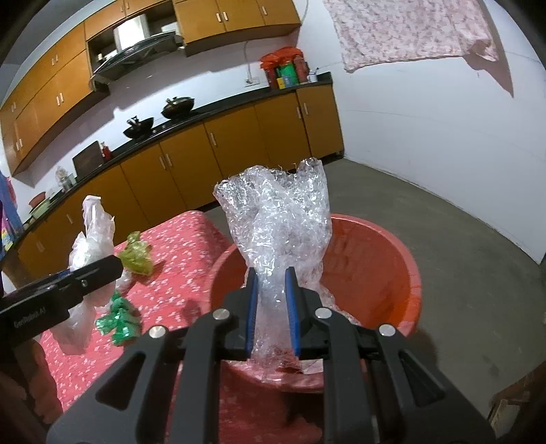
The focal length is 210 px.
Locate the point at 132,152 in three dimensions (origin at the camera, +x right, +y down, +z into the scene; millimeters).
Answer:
(-1070, -535, 1288)

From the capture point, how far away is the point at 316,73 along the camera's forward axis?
1.59 metres

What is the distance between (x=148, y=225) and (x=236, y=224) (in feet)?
5.74

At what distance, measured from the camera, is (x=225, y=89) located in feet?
5.72

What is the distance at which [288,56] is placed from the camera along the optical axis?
5.058 ft

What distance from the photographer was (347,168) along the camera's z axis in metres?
1.66

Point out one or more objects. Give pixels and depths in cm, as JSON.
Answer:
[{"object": "red tub", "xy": [392, 266], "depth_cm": 24.5}]

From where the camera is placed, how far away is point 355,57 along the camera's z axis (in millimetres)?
1058

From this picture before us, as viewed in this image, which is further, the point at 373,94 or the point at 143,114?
the point at 143,114

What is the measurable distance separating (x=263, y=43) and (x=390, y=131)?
1.59 m

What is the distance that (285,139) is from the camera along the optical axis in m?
1.62

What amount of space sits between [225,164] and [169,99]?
705mm

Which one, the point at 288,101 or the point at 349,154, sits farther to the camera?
the point at 349,154

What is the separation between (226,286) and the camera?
276mm

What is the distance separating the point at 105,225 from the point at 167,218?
5.421ft

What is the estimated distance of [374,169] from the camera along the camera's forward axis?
1508 mm

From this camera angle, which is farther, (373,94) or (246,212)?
(373,94)

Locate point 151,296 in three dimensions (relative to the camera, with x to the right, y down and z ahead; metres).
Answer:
(-0.186, 0.115, 0.270)
